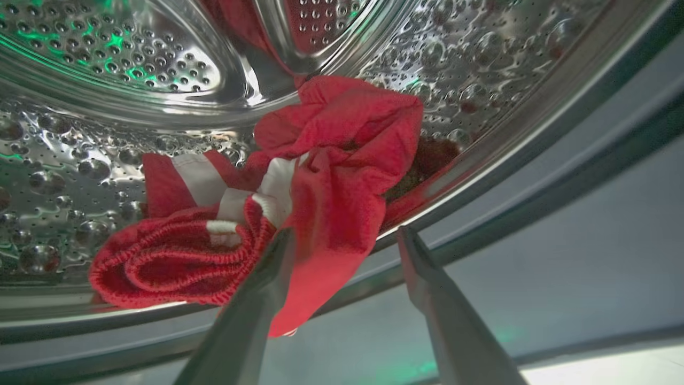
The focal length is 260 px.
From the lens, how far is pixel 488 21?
23.0 centimetres
